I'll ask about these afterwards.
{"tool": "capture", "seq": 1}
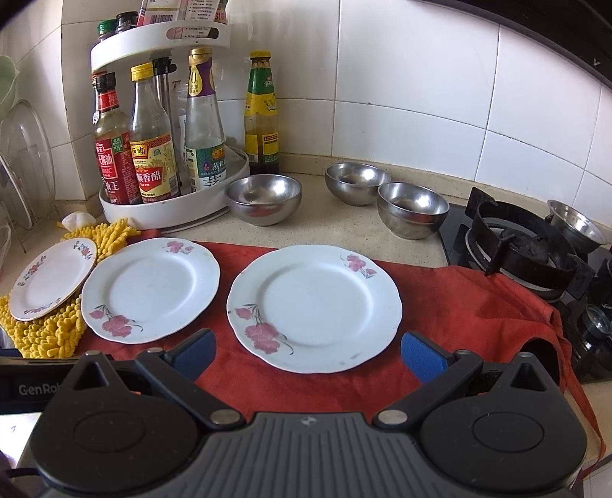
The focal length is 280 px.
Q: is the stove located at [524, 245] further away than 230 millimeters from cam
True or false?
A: true
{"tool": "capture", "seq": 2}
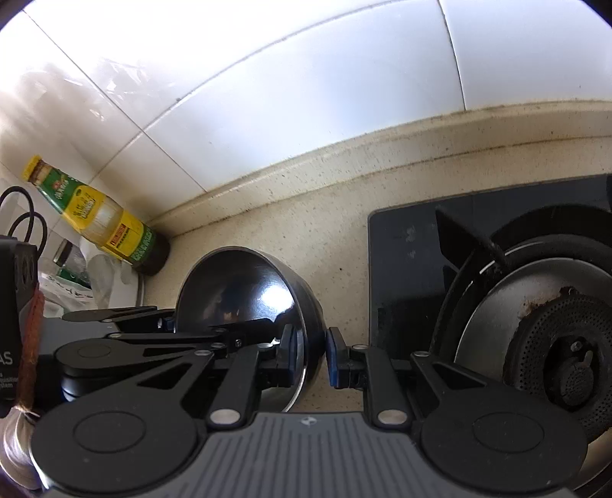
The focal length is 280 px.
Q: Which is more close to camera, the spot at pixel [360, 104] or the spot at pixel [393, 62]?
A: spot at pixel [393, 62]
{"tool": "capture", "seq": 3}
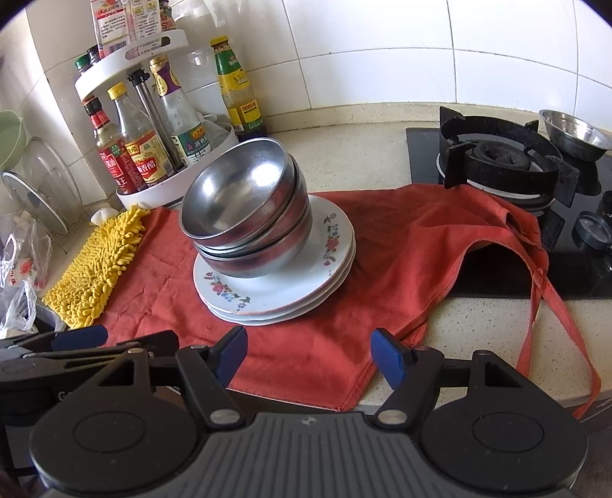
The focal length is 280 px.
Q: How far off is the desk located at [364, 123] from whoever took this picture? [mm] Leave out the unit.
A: 567
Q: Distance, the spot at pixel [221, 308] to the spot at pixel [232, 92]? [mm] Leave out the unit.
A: 477
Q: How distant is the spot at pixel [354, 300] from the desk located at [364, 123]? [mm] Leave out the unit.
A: 469
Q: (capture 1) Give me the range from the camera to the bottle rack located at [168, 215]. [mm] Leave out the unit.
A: 381
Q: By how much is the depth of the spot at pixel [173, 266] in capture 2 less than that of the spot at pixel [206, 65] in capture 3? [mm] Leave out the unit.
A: 144
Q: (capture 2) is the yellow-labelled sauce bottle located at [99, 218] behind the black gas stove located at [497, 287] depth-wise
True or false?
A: true
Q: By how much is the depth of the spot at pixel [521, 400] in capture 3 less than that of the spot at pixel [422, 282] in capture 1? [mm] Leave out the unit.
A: 278
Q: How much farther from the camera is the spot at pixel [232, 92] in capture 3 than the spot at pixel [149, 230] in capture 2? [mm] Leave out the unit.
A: 121
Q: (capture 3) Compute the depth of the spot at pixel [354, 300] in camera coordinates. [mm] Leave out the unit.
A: 258
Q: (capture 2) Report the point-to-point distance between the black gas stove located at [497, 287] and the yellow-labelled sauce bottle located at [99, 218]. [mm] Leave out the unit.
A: 444
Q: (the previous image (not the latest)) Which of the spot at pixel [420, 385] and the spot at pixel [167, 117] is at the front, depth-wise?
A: spot at pixel [420, 385]
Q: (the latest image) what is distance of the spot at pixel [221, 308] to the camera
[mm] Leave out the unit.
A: 250
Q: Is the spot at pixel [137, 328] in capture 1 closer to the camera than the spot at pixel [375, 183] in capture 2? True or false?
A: true
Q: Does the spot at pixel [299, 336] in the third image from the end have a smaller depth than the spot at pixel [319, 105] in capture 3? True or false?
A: true
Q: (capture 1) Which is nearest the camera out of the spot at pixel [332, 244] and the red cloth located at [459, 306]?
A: red cloth located at [459, 306]
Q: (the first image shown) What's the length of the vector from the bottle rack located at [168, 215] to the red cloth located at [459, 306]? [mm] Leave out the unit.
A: 407
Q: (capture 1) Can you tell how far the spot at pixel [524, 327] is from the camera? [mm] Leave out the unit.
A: 223
